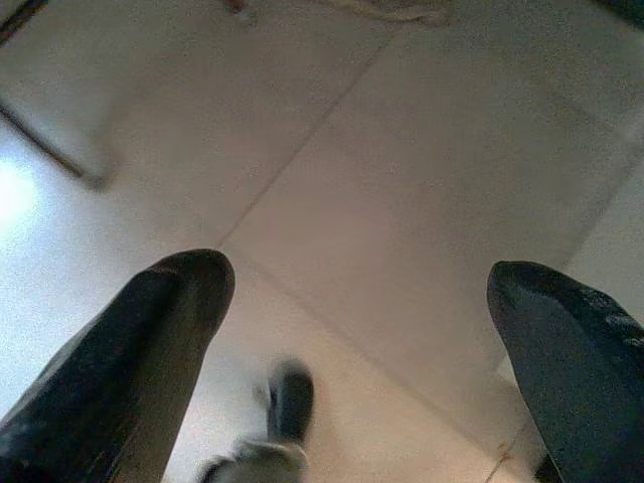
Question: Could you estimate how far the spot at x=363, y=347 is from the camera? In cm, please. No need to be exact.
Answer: 64

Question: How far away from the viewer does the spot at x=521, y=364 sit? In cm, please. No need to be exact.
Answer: 9

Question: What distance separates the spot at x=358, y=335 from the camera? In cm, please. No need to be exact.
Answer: 65

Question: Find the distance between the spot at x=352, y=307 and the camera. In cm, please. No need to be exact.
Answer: 65

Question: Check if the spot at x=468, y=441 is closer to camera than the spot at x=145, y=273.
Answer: No.

